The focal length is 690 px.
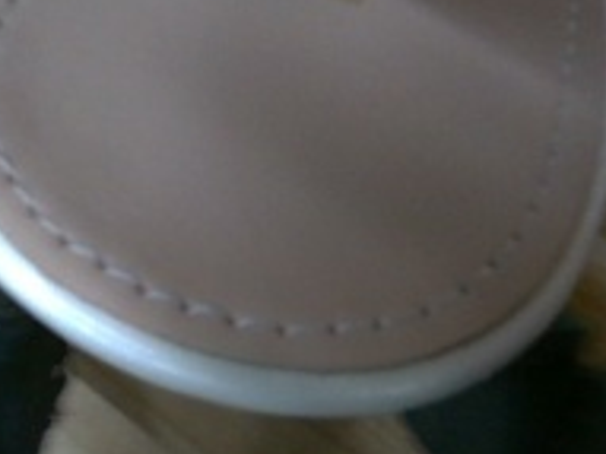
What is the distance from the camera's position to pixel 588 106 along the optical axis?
0.314 ft

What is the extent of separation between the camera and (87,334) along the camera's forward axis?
66mm

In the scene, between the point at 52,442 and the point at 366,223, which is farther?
the point at 52,442

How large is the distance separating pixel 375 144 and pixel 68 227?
0.038 meters

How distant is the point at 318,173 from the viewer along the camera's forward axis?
82 millimetres

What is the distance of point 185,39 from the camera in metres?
0.088

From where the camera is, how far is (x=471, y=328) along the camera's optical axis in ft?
0.247

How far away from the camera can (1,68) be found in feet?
0.259

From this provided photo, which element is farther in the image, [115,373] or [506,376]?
[115,373]

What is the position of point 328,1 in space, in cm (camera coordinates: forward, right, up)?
(9.6, 0.3, 3.1)

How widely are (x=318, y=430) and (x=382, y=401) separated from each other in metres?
0.041

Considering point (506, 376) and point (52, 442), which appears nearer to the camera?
point (506, 376)

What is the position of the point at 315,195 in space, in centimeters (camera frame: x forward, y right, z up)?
(8.0, 0.1, 0.4)

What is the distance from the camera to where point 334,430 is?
0.357 feet

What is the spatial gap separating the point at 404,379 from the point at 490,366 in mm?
10

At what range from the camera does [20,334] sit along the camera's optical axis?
7.0 cm

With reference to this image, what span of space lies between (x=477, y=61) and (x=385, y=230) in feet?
0.100

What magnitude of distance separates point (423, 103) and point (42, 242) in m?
0.050

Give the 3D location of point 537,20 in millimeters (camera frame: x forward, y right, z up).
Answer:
(102, 31, 28)

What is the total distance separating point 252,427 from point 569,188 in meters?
0.056

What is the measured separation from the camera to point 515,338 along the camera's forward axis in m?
0.077
